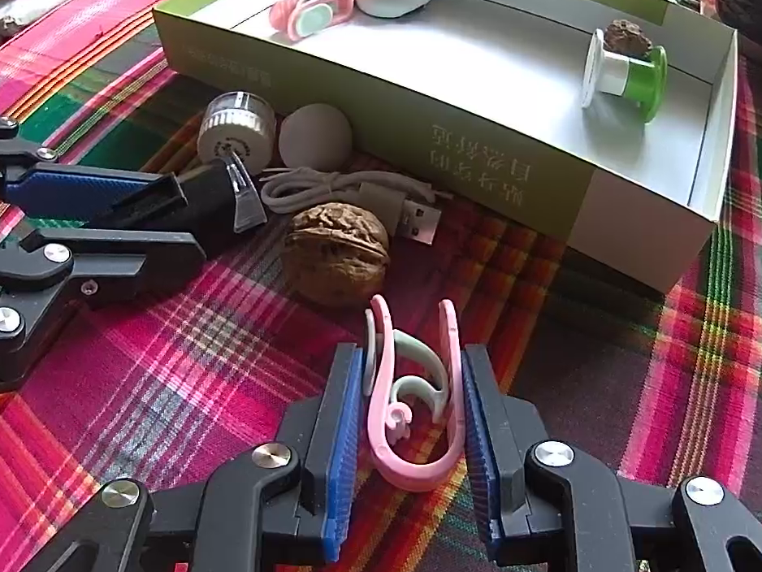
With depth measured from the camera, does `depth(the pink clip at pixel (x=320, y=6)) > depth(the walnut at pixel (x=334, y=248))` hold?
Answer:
yes
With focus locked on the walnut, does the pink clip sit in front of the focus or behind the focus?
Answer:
behind the focus
